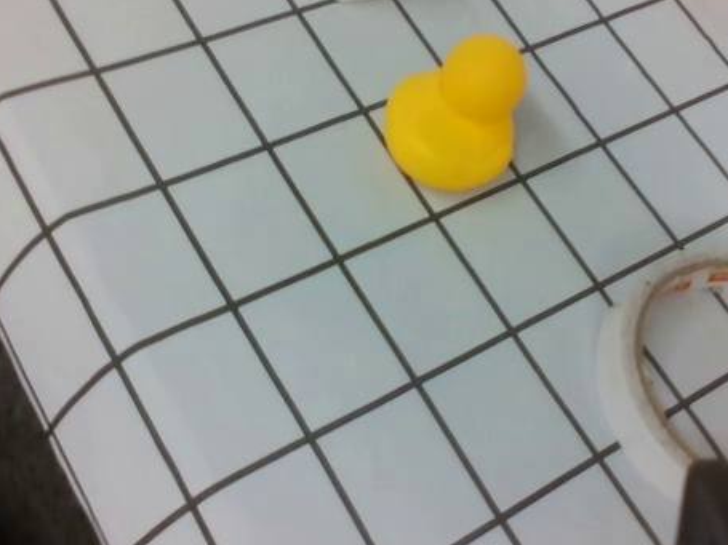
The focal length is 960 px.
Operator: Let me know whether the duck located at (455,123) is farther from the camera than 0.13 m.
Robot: Yep
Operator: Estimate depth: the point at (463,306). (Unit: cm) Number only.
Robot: 32.4
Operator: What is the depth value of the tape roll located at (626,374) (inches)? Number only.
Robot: 12.1
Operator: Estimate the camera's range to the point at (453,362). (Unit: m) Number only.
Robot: 0.313
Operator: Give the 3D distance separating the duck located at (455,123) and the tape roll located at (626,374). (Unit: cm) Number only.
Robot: 10.0
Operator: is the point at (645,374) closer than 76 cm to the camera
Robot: Yep
